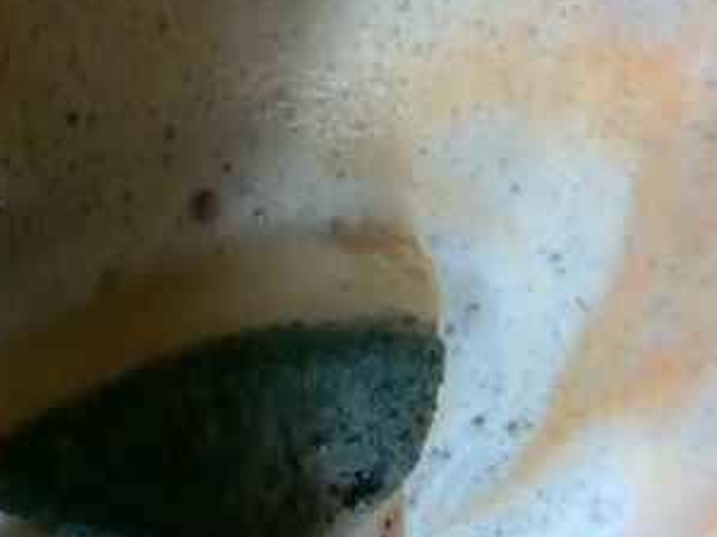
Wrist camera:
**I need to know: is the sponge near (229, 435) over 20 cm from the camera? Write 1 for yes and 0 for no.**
0

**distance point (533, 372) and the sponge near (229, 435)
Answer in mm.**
~53 mm

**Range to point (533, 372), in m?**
~0.121 m

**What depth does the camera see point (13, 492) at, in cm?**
~8.6 cm

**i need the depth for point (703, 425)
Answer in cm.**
~14.5 cm

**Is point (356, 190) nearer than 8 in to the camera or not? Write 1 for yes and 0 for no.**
1

